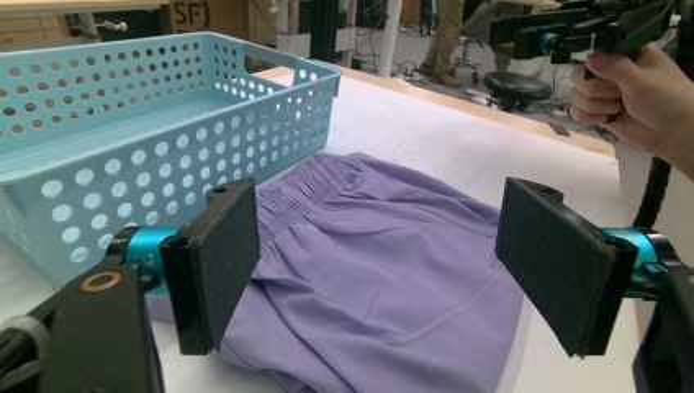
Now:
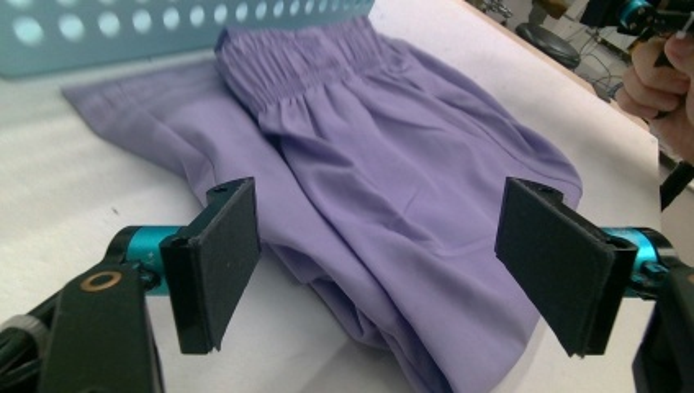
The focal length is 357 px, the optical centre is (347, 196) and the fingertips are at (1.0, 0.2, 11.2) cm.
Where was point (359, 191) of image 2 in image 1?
[322, 309]
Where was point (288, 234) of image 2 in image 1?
[272, 360]
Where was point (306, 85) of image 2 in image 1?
[275, 232]
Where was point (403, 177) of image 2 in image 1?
[364, 282]
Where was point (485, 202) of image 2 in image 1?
[441, 280]
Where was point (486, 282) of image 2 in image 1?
[440, 356]
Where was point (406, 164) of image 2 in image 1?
[367, 269]
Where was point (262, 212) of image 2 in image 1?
[251, 347]
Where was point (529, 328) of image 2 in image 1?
[489, 383]
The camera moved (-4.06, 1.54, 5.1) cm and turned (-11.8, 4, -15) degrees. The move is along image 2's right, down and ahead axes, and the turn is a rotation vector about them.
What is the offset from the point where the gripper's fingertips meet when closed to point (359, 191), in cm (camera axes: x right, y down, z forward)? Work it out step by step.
In image 1: (322, 309)
Lens distortion: small
Without the rotation = (322, 309) rotated by (11.8, -4, 15) degrees = (280, 220)
Shift in x = 280 − 359 = -79 px
Pixels from centre = 280 − 347 = -67 px
Depth = (focal length × move right − pixels from centre × move ahead) ÷ shift = (357 × (-4.06) − (-67) × 5.1) ÷ (-79) = (-1449.42 − (-341.7)) ÷ (-79) = -1107.72 ÷ (-79) = 14.0 cm
Right of the camera = (x − centre x) × depth ÷ focal length = (359 − 347) × 14.0 ÷ 357 = 0.5 cm
Down from the camera = (y − centre y) × depth ÷ focal length = (191 − 196) × 14.0 ÷ 357 = -0.2 cm
From the fingertips = (right, down, depth) − fingertips = (0.5, -0.2, 14.0) − (1.0, 0.2, 11.2) = (-0.5, -0.4, 2.8) cm
Between the fingers? no
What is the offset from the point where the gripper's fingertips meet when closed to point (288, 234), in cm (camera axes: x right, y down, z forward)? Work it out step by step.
In image 1: (272, 360)
Lens distortion: small
Without the rotation = (272, 360) rotated by (11.8, -4, 15) degrees = (222, 254)
Shift in x = 222 − 288 = -66 px
Pixels from centre = 222 − 347 = -125 px
Depth = (focal length × move right − pixels from centre × move ahead) ÷ shift = (357 × (-4.06) − (-125) × 5.1) ÷ (-66) = (-1449.42 − (-637.5)) ÷ (-66) = -811.92 ÷ (-66) = 12.3 cm
Right of the camera = (x − centre x) × depth ÷ focal length = (288 − 347) × 12.3 ÷ 357 = -2.0 cm
Down from the camera = (y − centre y) × depth ÷ focal length = (234 − 196) × 12.3 ÷ 357 = 1.3 cm
From the fingertips = (right, down, depth) − fingertips = (-2.0, 1.3, 12.3) − (1.0, 0.2, 11.2) = (-3.0, 1.1, 1.1) cm
Between the fingers? maybe
